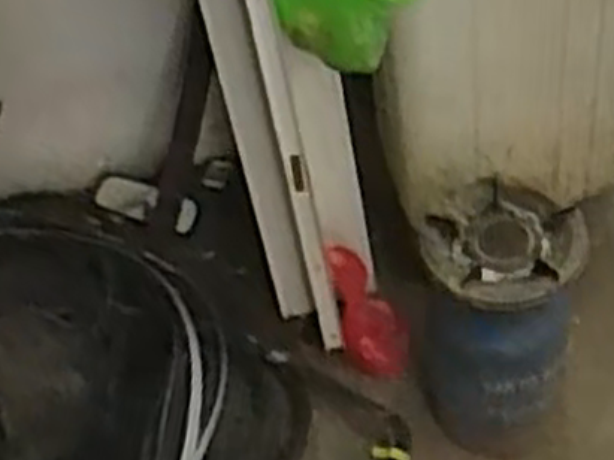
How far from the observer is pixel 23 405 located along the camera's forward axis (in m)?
1.66

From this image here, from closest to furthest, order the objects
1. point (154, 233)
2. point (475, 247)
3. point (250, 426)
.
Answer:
point (475, 247), point (250, 426), point (154, 233)

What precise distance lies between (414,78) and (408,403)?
49.7 cm

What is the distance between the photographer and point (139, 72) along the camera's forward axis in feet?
6.01

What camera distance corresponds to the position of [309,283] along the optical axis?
1.68 m

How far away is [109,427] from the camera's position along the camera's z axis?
5.314ft

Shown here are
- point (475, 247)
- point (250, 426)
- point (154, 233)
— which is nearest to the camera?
point (475, 247)

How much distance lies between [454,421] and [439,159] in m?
0.37

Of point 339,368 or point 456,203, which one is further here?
point 339,368

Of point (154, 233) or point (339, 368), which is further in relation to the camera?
point (154, 233)

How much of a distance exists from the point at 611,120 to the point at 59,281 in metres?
0.86

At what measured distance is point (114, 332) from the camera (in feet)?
5.90

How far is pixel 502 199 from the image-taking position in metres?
1.52

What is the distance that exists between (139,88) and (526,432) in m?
0.80

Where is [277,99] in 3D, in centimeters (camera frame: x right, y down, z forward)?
(-3.3, -15.9, 140.8)

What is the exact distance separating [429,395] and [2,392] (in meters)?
0.57

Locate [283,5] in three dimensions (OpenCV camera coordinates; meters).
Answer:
(-0.026, -0.253, 1.301)

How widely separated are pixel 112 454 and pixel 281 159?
45.2cm

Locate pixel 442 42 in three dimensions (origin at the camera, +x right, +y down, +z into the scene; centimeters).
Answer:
(17.3, -24.2, 146.2)

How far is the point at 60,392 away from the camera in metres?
1.66

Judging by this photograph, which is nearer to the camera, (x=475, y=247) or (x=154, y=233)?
(x=475, y=247)

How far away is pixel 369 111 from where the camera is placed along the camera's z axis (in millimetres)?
1609

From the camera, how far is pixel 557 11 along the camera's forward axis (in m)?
1.46
